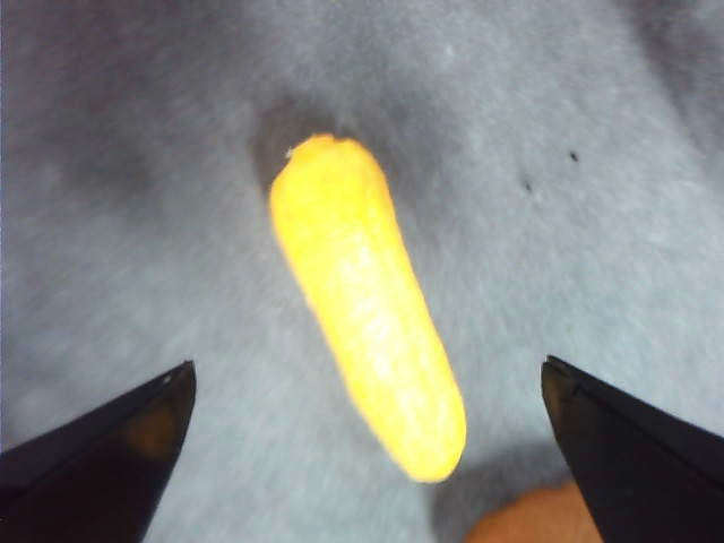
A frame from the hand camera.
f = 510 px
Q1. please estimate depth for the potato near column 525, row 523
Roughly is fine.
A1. Depth: 0.23 meters.

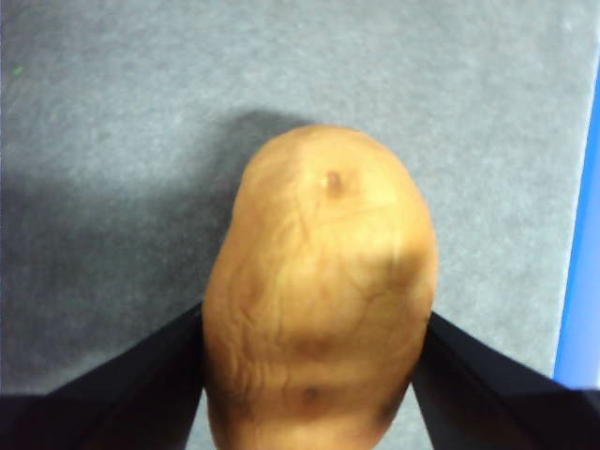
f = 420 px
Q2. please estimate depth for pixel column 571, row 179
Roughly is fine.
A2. Depth: 0.15 meters.

